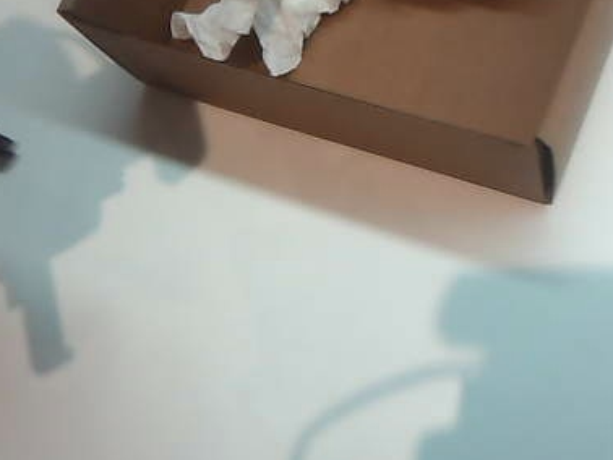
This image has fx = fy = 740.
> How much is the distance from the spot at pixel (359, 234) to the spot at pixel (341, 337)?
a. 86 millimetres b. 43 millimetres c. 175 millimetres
b.
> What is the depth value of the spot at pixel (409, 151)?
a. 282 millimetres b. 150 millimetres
a.
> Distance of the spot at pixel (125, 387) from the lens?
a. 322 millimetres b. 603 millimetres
a.
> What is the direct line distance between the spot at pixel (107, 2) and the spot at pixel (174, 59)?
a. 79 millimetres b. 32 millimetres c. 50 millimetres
c.
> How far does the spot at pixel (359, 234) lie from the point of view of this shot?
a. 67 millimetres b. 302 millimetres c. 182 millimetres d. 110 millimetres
b.
